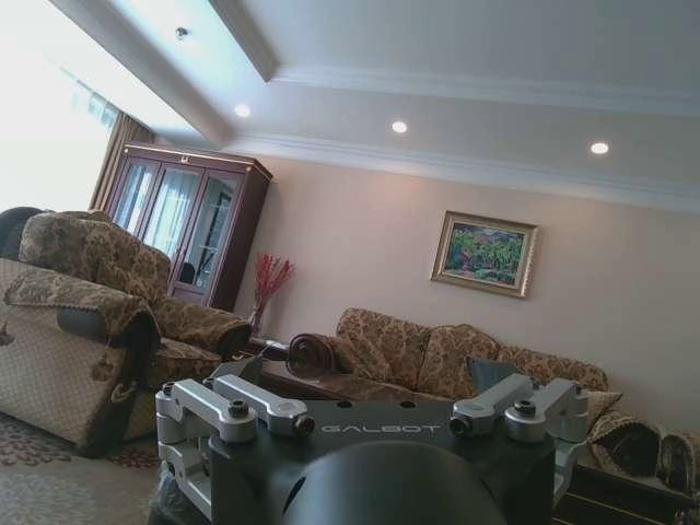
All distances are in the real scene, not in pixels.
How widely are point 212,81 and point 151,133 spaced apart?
58.58 inches

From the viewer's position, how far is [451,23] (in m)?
2.455

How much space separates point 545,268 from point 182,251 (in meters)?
3.159

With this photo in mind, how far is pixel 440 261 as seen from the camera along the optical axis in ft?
12.105

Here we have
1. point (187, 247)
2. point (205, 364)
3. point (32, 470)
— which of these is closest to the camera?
point (32, 470)

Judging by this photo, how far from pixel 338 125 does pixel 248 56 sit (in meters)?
1.037

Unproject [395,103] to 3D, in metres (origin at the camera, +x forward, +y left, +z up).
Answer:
(3.231, -0.382, 1.229)

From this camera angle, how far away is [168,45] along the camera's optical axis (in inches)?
126.38

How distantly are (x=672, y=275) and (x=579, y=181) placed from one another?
3.288ft

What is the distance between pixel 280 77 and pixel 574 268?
2.787 metres

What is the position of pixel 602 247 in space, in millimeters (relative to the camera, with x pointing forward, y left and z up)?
(3398, -2060, 141)

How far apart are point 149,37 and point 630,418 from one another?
4026 mm

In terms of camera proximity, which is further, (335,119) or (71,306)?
(335,119)

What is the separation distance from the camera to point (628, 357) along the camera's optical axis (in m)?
3.184

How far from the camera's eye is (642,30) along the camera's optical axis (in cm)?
217.5

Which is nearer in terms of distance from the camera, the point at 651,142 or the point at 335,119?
the point at 651,142

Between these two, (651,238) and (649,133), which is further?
(651,238)

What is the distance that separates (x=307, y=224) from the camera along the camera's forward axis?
4.080 m

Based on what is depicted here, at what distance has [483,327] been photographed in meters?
3.496

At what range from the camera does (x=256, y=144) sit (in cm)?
443.2

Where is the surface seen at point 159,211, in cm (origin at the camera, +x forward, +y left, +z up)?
(411.9, 179.7, 52.0)

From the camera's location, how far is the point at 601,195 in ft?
11.445

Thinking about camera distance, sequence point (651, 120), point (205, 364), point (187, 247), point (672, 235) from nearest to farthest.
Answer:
point (205, 364), point (651, 120), point (672, 235), point (187, 247)
